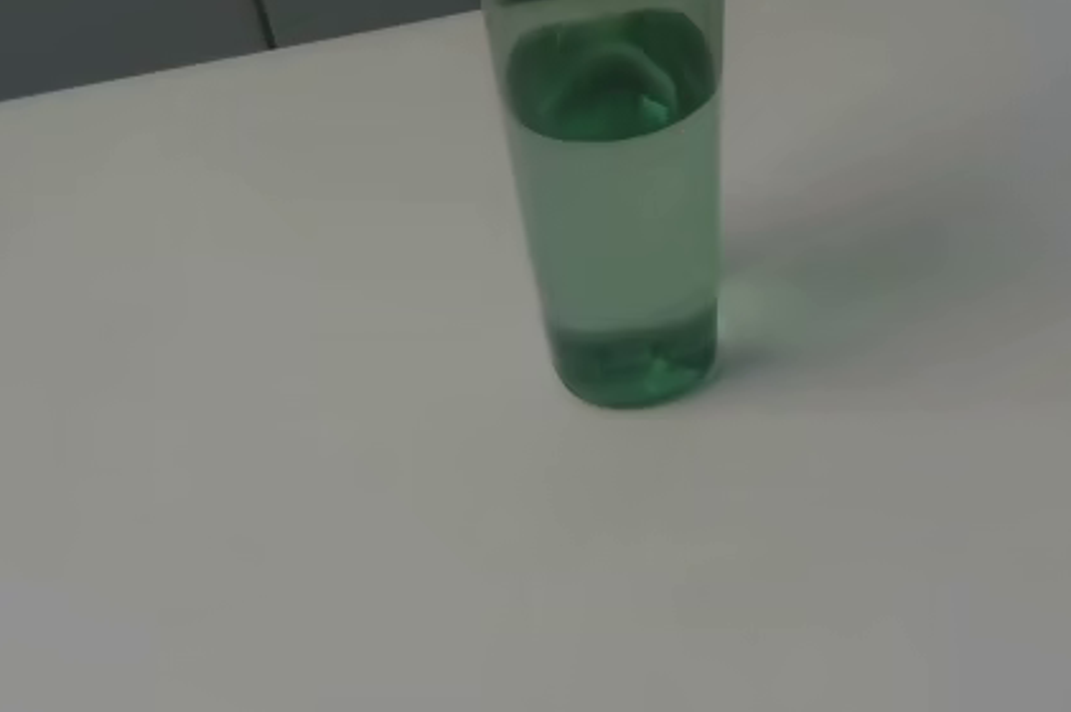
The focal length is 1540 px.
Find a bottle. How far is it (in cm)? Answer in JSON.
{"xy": [601, 19], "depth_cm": 36.9}
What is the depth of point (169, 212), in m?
0.57
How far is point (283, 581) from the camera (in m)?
0.46
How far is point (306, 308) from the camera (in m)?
0.53
